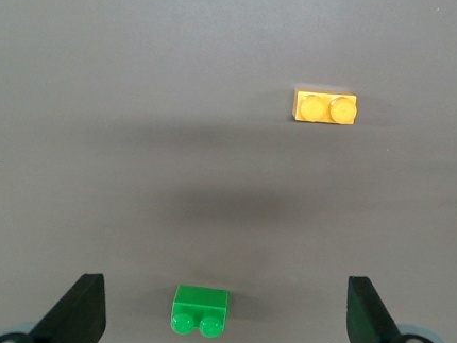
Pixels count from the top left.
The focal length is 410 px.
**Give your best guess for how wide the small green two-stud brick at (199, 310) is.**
6.4 centimeters

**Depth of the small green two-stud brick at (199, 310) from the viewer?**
47.2 centimeters

